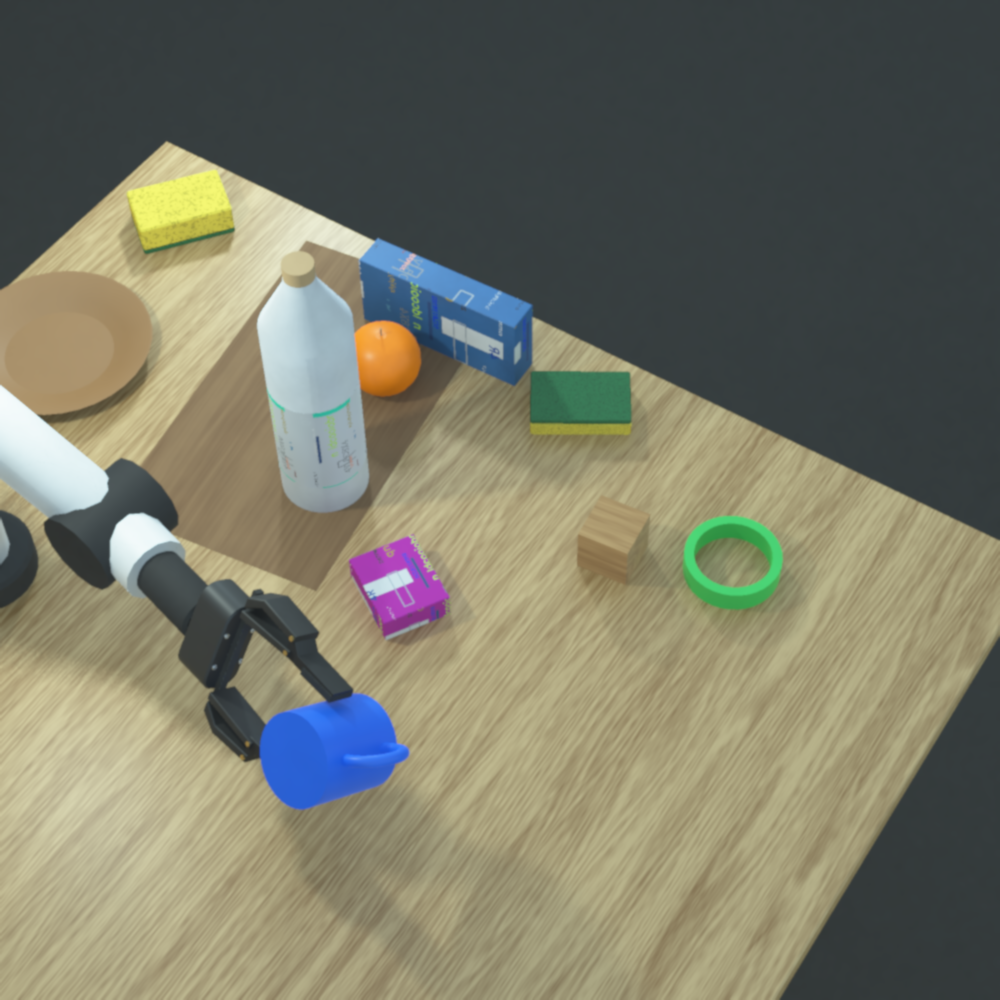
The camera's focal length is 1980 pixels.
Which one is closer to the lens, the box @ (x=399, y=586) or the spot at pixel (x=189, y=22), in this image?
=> box @ (x=399, y=586)
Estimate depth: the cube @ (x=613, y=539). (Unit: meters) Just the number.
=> 1.90
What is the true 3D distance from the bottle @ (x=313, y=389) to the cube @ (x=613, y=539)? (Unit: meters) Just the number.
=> 0.32
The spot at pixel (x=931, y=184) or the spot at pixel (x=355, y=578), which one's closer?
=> spot at pixel (x=355, y=578)
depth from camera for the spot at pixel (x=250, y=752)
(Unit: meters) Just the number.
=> 1.67
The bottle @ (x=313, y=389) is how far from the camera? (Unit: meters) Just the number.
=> 1.83
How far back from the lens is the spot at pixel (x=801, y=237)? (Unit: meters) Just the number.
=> 3.20
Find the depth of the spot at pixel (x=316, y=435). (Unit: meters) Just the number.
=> 1.89
